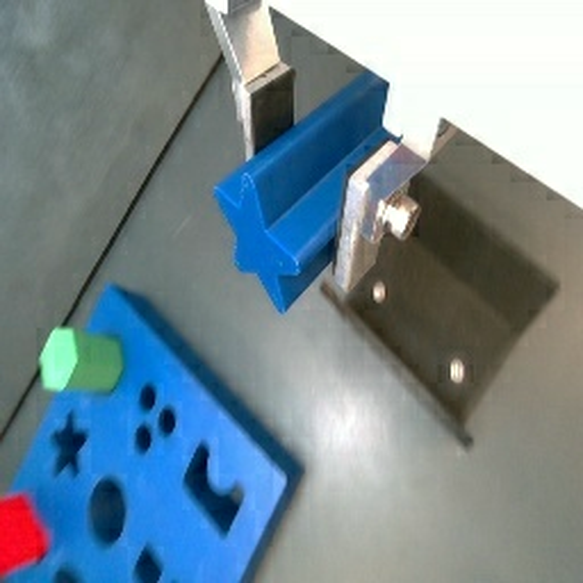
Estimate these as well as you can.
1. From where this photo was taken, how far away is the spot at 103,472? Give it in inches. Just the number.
12.6
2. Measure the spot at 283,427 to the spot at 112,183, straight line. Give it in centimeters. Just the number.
27.9
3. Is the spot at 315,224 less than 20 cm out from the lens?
Yep
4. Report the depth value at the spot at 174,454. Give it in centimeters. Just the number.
29.8
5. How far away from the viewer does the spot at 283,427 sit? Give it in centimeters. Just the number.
32.2
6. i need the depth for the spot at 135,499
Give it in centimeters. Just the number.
30.4
